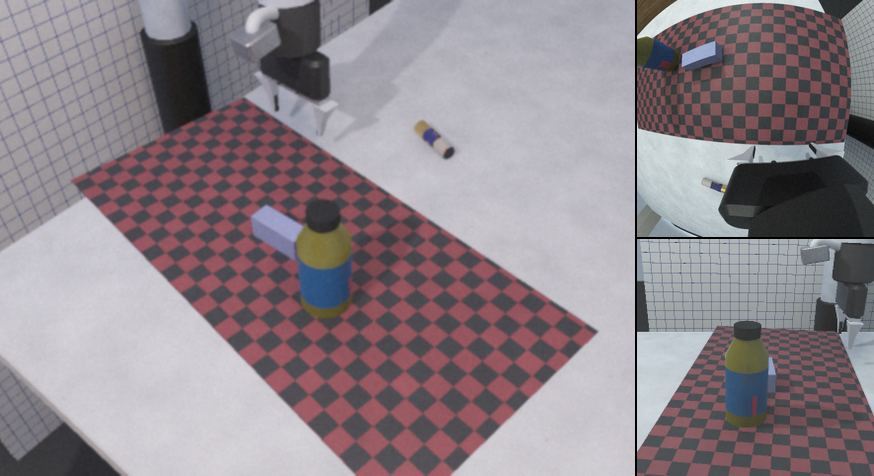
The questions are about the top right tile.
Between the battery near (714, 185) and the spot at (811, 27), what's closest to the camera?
The spot at (811, 27) is closer to the camera.
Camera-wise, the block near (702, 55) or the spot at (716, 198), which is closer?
The block near (702, 55) is the nearer one.
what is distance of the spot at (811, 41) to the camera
That's 131 millimeters.
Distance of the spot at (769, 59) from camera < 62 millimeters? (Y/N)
N.
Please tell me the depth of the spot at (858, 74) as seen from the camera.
293 millimeters from the camera.
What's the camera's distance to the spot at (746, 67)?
It's about 151 millimeters away.
